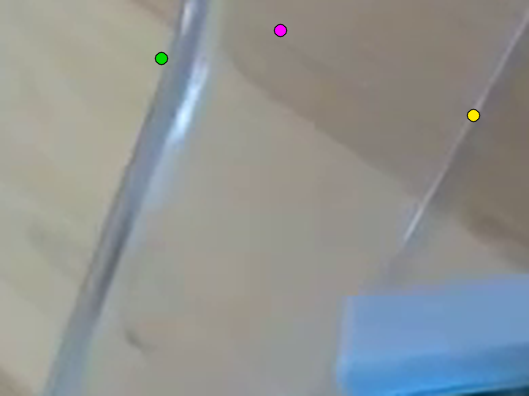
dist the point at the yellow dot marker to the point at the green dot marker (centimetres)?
The distance of the point at the yellow dot marker from the point at the green dot marker is about 6.2 cm.
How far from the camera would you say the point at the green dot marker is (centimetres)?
The z-distance from the camera to the point at the green dot marker is 17.7 cm.
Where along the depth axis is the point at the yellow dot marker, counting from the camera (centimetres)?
The image puts the point at the yellow dot marker at a depth of 15.0 cm.
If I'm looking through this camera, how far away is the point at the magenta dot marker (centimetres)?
From the viewpoint of this photo, the point at the magenta dot marker is 16.4 cm away.
